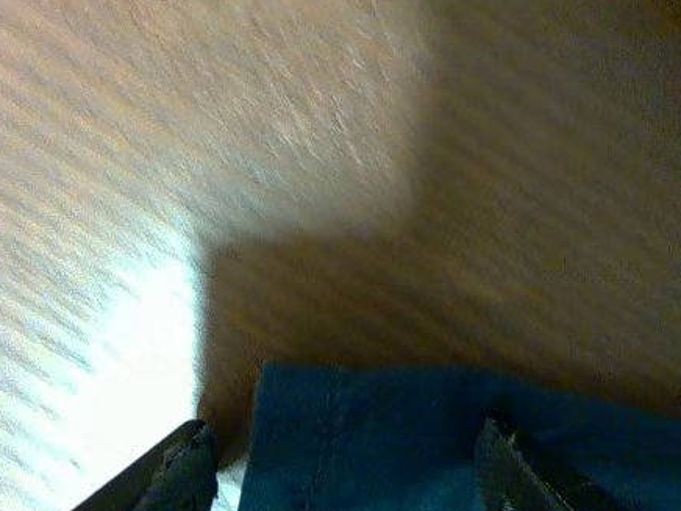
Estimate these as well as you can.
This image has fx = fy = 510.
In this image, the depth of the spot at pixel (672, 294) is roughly 0.089 m.
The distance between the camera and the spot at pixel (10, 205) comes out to 0.088 m.
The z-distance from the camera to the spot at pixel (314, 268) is 0.089 m.
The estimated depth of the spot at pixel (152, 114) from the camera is 0.085 m.
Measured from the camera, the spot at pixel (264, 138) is 0.086 m away.
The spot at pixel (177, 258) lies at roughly 0.089 m from the camera.
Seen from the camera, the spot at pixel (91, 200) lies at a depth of 0.088 m.
